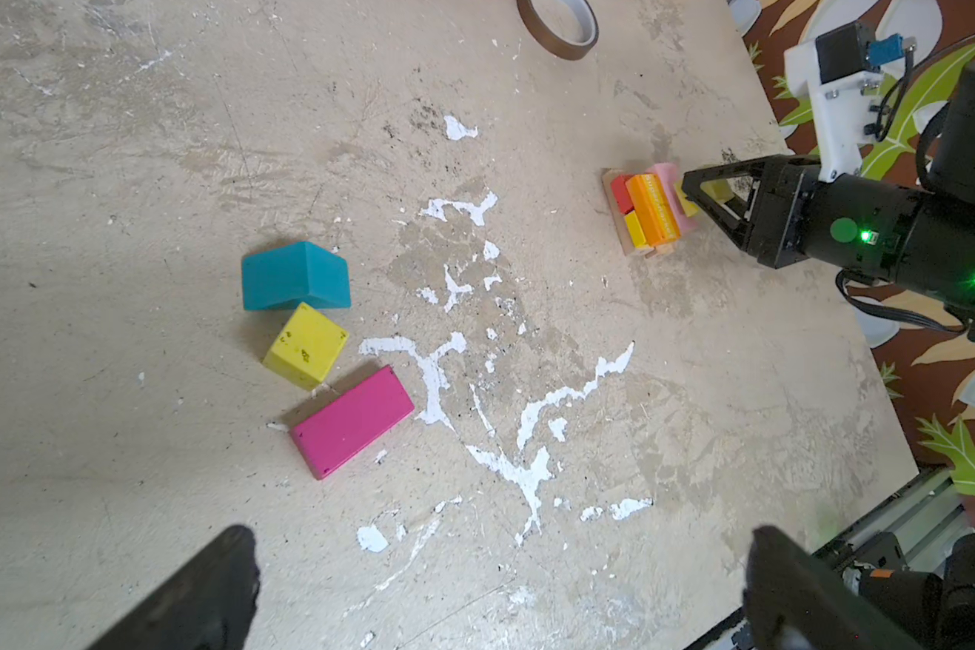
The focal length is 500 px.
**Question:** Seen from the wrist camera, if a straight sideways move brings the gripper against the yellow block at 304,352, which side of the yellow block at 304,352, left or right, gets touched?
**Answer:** right

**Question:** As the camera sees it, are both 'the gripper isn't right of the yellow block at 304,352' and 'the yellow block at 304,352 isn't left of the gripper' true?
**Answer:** no

